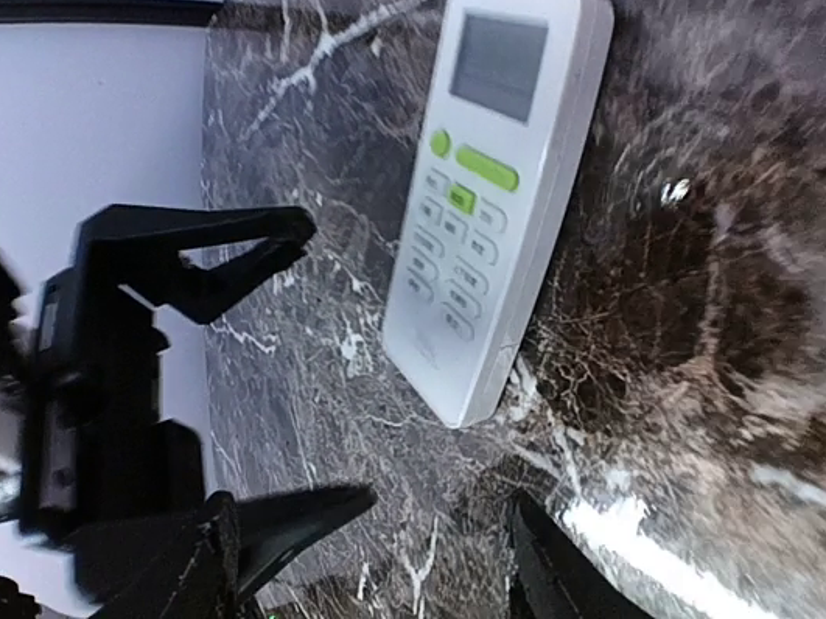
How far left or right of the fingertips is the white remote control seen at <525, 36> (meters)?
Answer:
The left/right gap between the gripper fingers and the white remote control seen at <525, 36> measures 0.041 m right.
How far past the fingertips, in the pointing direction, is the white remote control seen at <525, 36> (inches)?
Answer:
The approach depth from the fingertips to the white remote control seen at <525, 36> is about 3.0 in.
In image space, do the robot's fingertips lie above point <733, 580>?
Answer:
Yes.
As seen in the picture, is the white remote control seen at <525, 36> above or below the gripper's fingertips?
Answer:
In the picture, the white remote control seen at <525, 36> is above the gripper's fingertips.
